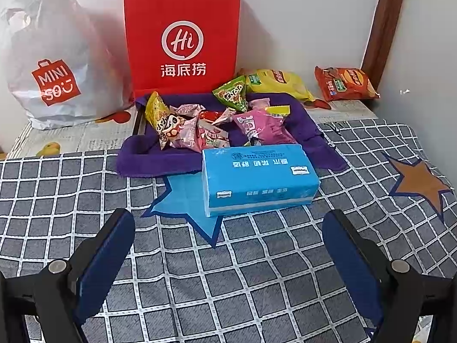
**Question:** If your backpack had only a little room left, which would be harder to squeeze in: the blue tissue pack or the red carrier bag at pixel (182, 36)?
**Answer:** The red carrier bag.

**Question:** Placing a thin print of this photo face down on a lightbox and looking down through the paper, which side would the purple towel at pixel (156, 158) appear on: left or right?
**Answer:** Right.

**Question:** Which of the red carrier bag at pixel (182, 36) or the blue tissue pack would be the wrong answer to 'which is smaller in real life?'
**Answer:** The red carrier bag.

